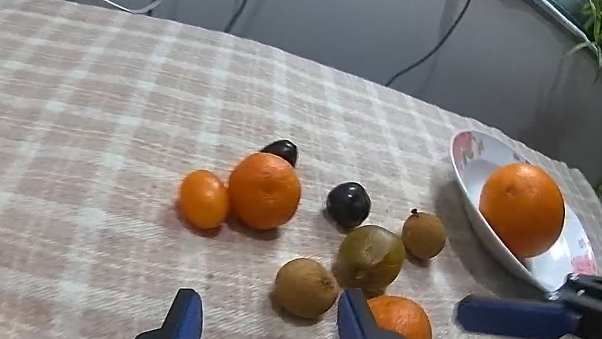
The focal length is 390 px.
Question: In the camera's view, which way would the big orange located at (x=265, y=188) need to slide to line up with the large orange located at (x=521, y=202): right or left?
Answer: right

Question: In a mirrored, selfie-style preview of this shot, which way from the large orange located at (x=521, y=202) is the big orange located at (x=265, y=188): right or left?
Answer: right

